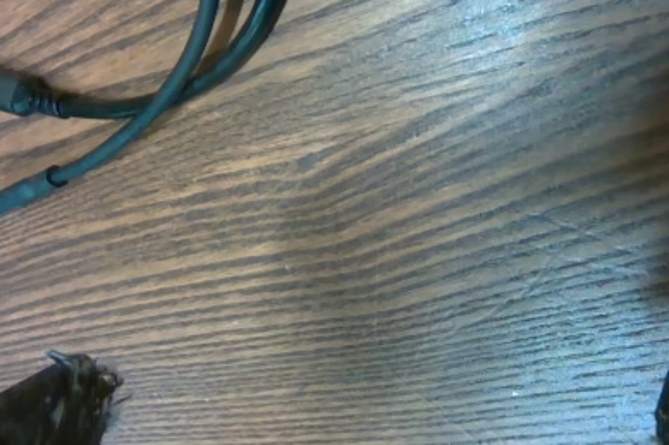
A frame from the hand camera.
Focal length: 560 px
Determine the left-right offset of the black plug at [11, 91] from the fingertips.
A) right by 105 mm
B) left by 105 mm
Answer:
B) left by 105 mm
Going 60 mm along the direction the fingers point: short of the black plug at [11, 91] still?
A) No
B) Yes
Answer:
B) Yes
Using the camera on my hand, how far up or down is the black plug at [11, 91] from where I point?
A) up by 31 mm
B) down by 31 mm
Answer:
A) up by 31 mm
